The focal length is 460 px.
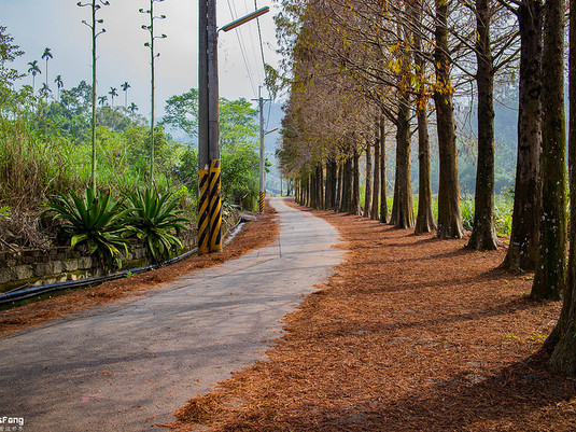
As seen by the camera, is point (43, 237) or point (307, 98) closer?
point (43, 237)

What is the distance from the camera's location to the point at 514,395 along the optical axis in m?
3.31

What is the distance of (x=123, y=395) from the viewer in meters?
3.47

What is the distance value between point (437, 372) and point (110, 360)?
2.88 metres

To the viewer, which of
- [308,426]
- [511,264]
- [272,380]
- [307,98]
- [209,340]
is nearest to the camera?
[308,426]

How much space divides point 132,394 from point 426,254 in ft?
27.7

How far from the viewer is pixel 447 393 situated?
134 inches

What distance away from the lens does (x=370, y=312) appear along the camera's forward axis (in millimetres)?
5887

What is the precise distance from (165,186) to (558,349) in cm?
1411

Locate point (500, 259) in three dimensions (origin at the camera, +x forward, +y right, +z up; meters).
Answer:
(9.34, 4.26, -0.86)

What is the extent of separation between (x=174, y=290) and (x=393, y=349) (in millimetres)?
4334

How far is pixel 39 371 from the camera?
398 centimetres

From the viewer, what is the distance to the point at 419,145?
15.7 metres

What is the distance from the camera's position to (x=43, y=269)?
780 cm

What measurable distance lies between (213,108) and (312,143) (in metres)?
17.0

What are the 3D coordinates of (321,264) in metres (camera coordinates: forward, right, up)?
(10.20, 0.73, -1.06)

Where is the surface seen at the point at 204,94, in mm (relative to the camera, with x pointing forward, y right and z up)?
(12539, -2266, 3284)

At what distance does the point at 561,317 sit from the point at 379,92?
1344 cm

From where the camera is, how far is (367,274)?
344 inches

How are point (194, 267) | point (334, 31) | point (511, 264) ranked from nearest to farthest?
point (511, 264)
point (194, 267)
point (334, 31)

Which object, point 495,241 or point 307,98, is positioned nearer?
point 495,241

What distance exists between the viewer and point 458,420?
301 cm
